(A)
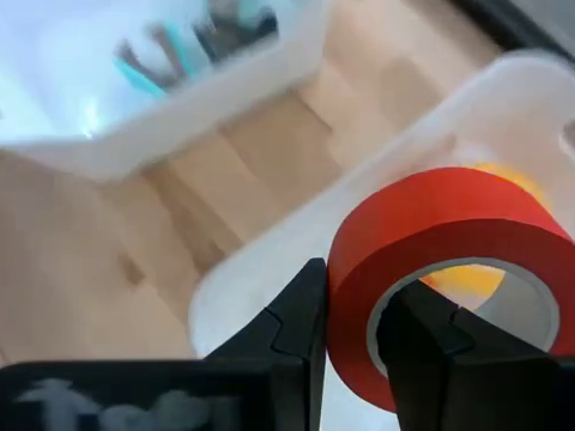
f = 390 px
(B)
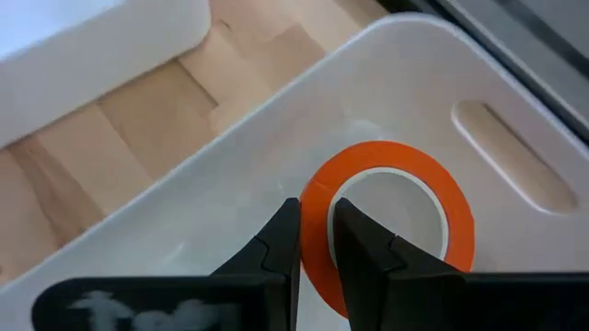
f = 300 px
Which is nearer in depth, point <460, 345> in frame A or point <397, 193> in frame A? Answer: point <460, 345> in frame A
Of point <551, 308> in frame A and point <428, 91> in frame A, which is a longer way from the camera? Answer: point <428, 91> in frame A
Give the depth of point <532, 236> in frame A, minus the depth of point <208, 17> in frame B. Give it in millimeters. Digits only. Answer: -106
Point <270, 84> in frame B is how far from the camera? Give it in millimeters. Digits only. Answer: 189
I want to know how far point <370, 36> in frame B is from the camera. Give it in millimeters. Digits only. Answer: 177
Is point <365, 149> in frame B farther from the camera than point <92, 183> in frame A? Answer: no
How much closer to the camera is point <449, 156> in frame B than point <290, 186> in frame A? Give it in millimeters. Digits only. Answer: 67
